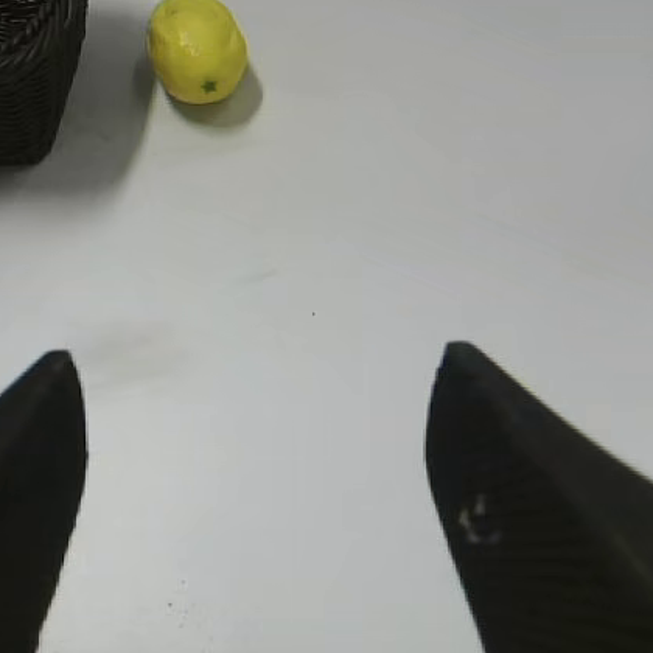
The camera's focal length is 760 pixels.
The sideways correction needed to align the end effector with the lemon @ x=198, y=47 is 0.03 m left.
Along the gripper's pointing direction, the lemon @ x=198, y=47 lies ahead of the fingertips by 0.39 m.
